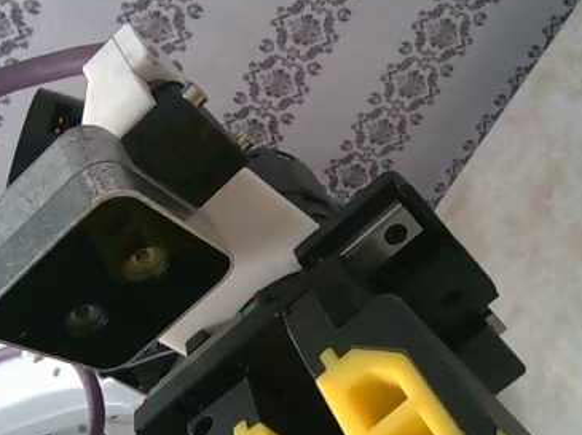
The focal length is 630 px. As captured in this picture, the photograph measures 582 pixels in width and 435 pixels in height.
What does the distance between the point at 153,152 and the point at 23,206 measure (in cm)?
2.7

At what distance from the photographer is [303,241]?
165mm

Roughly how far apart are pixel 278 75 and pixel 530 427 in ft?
1.32

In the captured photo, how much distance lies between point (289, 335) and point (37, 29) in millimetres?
529

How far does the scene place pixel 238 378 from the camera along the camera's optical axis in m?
0.15

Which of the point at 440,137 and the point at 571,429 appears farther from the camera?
the point at 440,137

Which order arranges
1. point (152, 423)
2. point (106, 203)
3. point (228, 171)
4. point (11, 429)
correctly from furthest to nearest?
point (11, 429) > point (152, 423) > point (228, 171) > point (106, 203)

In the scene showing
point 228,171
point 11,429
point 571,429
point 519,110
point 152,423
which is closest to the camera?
point 228,171

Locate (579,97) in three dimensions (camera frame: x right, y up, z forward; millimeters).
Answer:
(252, 104, 563)

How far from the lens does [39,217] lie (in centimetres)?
11.5

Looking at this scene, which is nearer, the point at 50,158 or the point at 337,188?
the point at 50,158

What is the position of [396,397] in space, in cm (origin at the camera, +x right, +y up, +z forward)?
(2.1, -3.7, 12.8)

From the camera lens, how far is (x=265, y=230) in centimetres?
16.2

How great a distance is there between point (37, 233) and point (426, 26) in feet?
2.00

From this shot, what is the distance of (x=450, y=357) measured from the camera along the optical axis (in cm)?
12.6

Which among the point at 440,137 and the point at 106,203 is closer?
the point at 106,203

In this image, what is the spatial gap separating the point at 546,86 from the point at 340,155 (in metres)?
0.22

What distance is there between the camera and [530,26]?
0.68 m

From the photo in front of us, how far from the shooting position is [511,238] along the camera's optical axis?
576 mm

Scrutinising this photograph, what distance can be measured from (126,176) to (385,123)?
612 mm

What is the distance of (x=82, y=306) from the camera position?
0.404 ft

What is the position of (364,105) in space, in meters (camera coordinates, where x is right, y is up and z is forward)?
(0.079, 0.120, 0.688)

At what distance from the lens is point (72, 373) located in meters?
0.34
